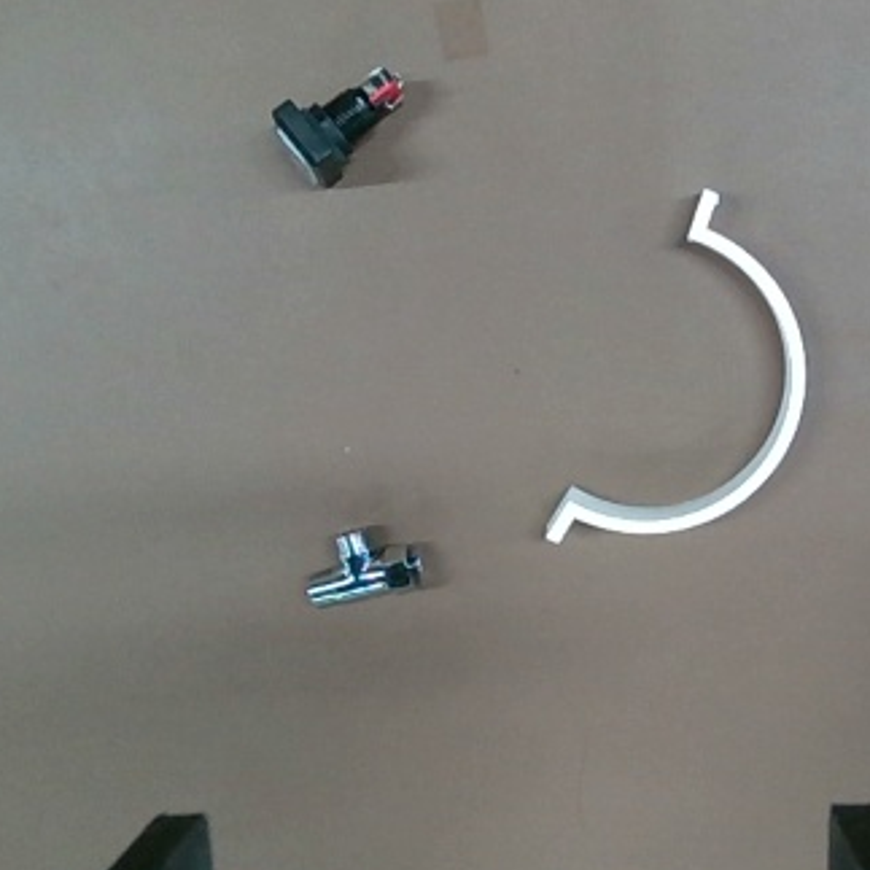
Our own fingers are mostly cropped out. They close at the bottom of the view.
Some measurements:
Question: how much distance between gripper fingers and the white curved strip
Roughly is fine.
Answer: 38cm

